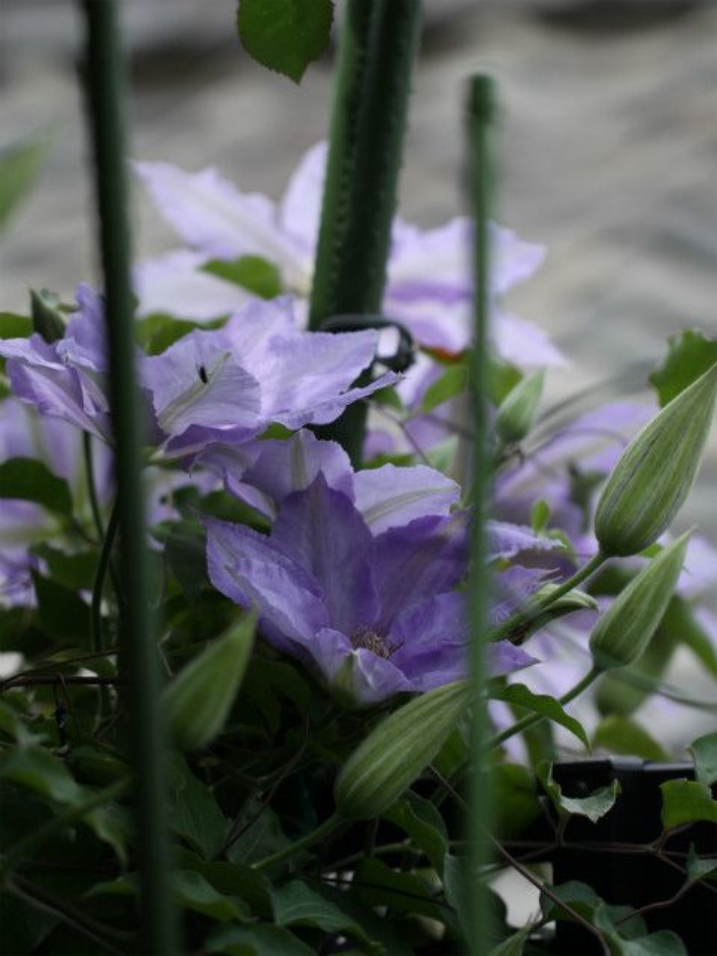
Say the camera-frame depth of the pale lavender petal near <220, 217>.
85 cm

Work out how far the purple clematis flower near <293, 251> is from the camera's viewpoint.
85 cm

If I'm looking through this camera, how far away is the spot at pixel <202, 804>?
58 cm

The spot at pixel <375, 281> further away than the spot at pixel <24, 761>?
yes

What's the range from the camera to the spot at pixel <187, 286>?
84 cm

